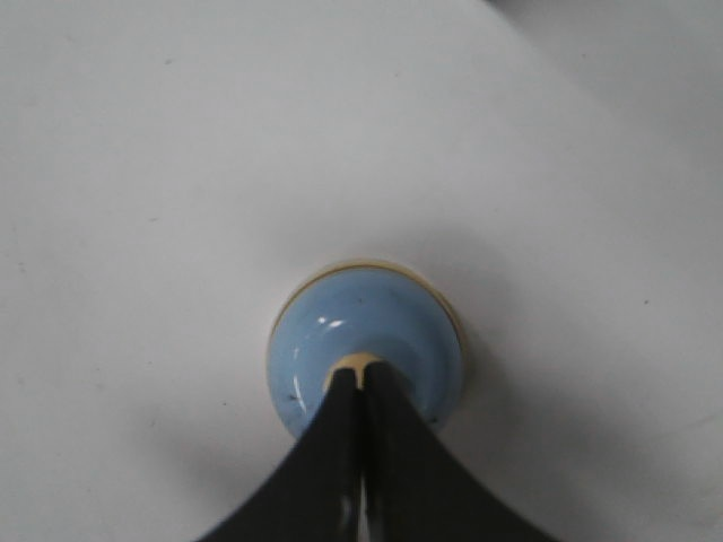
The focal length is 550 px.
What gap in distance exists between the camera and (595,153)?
7.55 inches

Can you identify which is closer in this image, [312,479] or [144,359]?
[312,479]

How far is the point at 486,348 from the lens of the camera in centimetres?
19.3

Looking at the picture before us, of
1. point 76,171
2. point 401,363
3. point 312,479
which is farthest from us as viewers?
point 76,171

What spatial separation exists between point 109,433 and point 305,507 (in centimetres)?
15.0

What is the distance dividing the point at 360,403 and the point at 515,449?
118mm

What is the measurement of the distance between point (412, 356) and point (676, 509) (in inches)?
4.73

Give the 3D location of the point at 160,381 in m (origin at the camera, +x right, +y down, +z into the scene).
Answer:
(-0.067, 0.042, 0.191)

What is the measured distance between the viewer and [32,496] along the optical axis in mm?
191

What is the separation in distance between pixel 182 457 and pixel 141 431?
0.054 feet

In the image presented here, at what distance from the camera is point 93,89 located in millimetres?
189

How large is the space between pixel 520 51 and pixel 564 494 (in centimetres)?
15.4

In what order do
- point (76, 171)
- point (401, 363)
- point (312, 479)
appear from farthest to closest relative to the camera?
point (76, 171) > point (401, 363) > point (312, 479)

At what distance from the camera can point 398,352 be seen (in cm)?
15.5

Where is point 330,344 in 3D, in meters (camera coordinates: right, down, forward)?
(-0.008, 0.024, 0.153)

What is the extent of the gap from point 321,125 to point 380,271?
5.9 cm

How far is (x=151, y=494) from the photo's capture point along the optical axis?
0.192 m

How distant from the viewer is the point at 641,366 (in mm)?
194

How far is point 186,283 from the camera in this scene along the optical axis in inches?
7.51

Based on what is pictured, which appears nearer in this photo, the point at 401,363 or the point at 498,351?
the point at 401,363

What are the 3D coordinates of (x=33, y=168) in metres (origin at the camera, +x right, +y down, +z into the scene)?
(-0.109, -0.030, 0.189)

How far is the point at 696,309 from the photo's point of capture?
0.194 m
